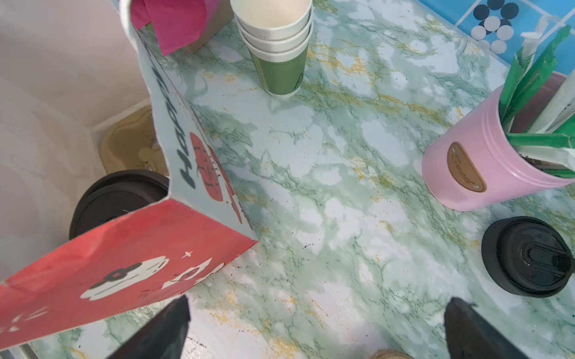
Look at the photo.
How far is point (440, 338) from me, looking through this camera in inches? 12.4
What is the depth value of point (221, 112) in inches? 15.6
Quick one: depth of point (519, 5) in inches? 14.7
